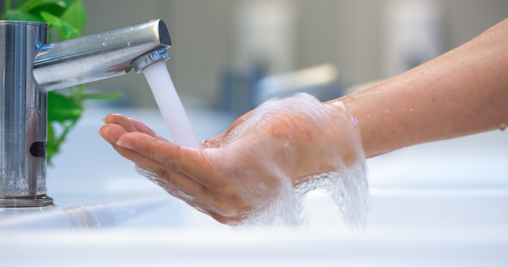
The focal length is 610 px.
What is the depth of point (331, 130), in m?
0.47
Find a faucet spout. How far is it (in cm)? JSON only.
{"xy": [98, 55], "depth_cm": 44.9}
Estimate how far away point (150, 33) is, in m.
0.43
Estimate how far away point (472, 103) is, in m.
0.47
